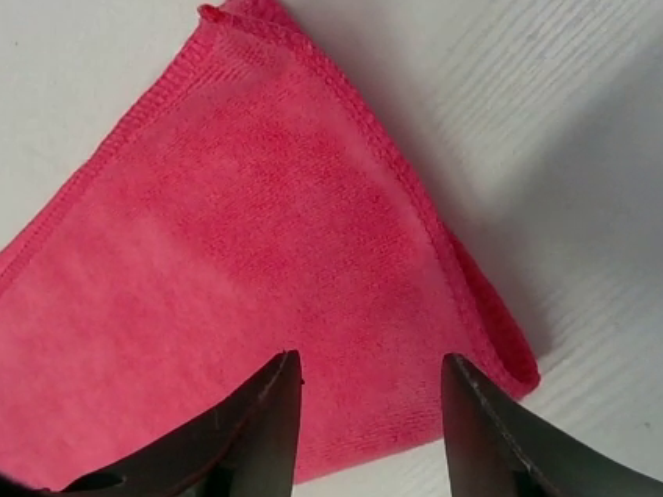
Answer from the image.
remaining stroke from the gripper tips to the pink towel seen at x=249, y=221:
6.4 cm
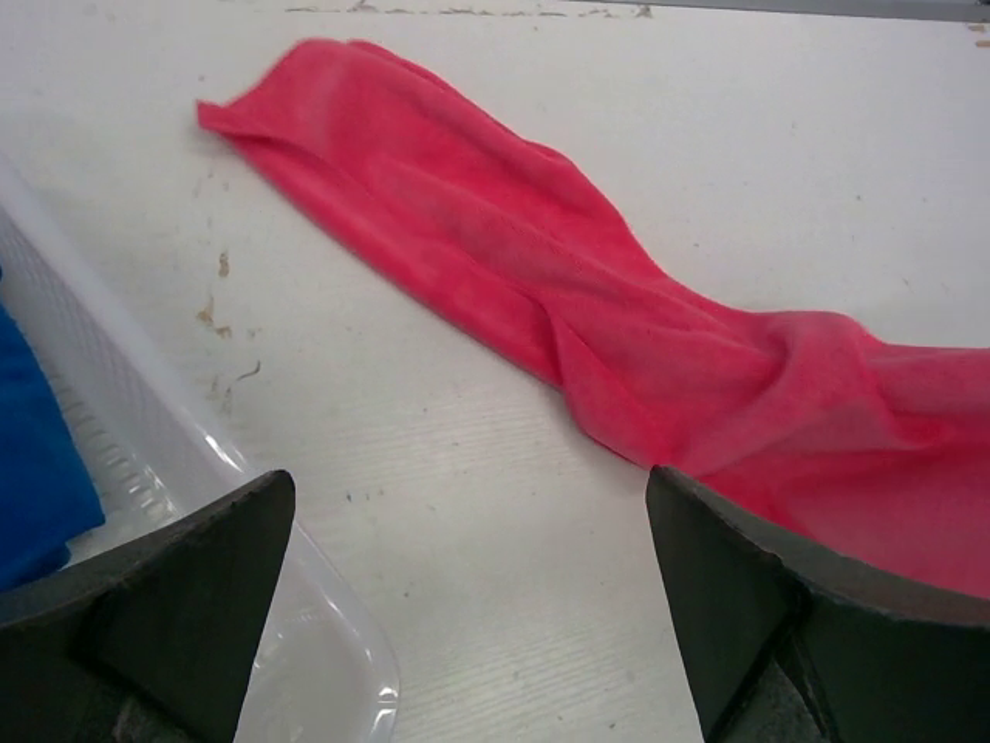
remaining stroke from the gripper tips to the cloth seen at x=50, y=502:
5.0 cm
